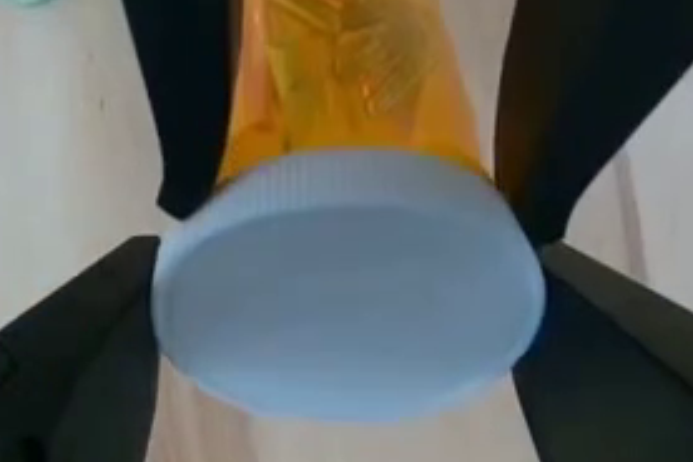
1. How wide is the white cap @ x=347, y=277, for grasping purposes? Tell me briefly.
Edge to edge, the white cap @ x=347, y=277 spans 4.3 centimeters.
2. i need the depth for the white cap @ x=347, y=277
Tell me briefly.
The range from the camera to the white cap @ x=347, y=277 is 8.9 centimeters.
